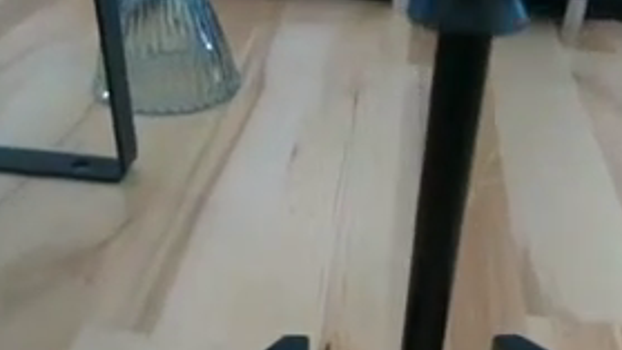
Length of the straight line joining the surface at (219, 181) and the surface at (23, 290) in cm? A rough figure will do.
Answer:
about 9 cm
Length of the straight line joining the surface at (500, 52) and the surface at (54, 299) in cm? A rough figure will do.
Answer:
about 29 cm
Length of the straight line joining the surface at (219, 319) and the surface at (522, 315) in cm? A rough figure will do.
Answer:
about 10 cm
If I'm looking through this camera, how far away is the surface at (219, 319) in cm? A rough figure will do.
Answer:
about 22 cm
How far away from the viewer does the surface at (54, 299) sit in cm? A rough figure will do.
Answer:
about 23 cm
